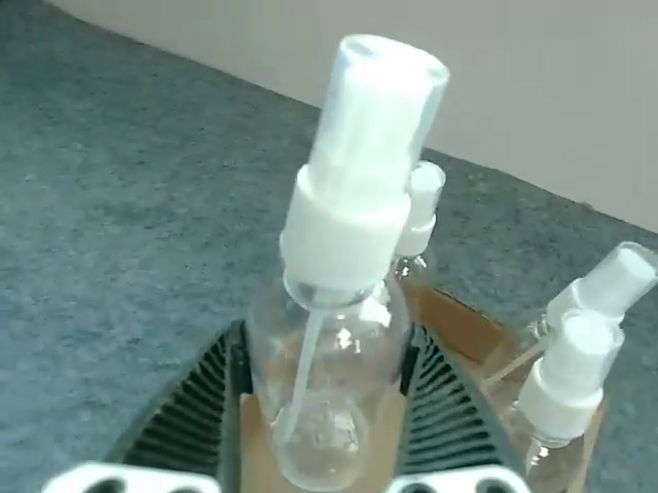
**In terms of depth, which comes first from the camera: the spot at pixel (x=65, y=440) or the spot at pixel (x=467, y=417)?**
The spot at pixel (x=467, y=417).

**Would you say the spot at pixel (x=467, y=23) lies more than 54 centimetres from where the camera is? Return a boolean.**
False

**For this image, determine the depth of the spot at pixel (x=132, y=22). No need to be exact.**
52 centimetres.

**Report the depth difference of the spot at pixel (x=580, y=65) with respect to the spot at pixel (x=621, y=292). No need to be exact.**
19 centimetres.

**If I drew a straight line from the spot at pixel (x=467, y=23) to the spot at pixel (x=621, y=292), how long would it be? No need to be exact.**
28 centimetres.

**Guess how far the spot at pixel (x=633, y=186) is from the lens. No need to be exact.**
38 centimetres.

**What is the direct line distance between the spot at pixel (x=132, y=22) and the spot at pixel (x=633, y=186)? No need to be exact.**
54 centimetres.

